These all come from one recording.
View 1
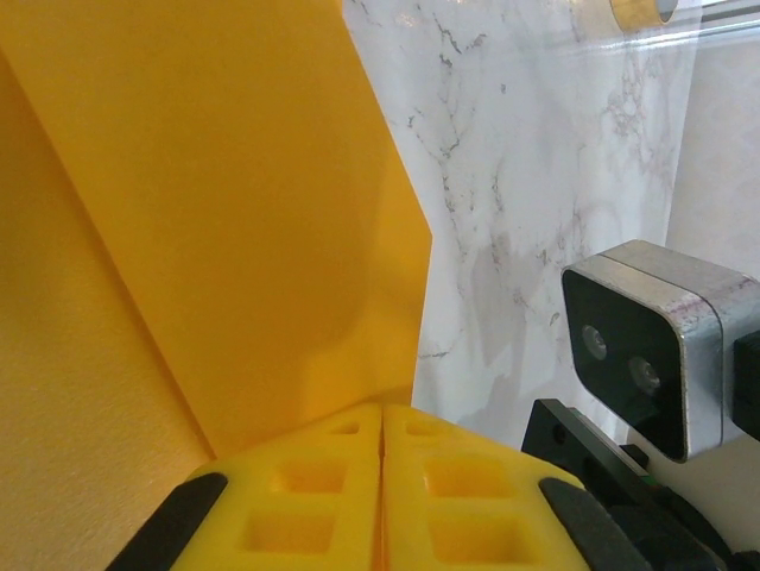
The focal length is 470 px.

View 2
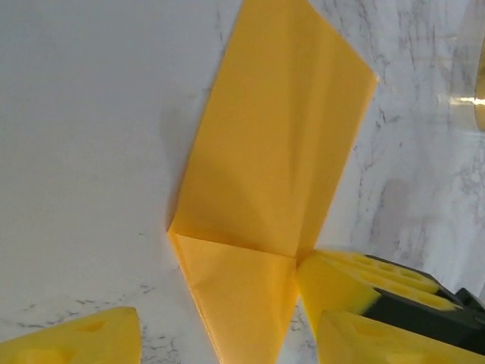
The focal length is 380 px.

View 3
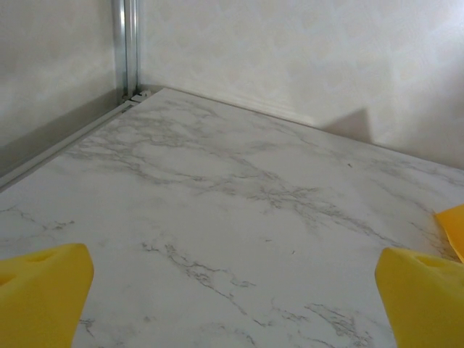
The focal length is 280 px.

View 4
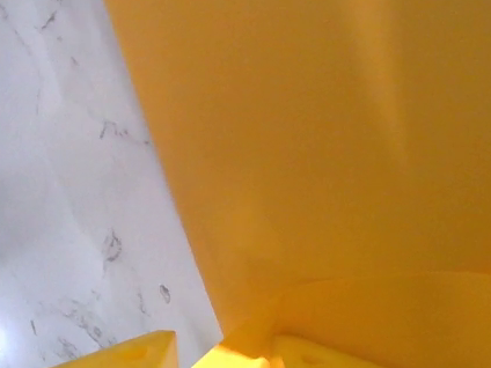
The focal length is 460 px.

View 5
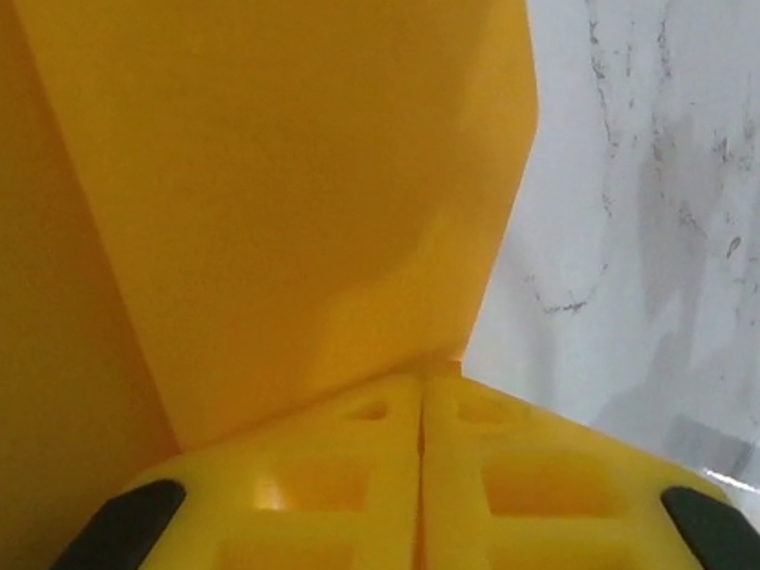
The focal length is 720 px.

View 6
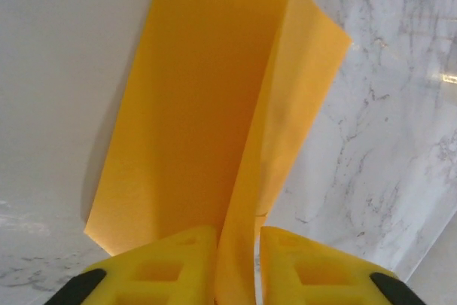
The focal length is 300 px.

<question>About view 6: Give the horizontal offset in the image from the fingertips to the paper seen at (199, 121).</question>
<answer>left 1.5 centimeters</answer>
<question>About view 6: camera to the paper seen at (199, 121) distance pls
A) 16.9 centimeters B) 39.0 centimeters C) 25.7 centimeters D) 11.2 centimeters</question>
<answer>D)</answer>
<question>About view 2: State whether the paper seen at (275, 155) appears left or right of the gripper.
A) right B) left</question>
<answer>A)</answer>
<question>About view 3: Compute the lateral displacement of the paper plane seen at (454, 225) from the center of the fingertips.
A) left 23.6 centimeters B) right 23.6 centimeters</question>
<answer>B)</answer>
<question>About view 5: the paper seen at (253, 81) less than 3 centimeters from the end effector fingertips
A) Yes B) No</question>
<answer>B)</answer>
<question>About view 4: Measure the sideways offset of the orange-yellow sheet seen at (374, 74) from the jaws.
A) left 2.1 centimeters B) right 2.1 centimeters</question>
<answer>B)</answer>
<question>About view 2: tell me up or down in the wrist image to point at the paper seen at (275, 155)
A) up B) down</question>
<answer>A)</answer>
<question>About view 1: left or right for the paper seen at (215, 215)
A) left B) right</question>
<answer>A)</answer>
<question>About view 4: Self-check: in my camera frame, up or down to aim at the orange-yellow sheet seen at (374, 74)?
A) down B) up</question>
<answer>B)</answer>
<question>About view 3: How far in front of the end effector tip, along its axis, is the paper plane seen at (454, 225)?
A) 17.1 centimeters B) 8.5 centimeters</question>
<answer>A)</answer>
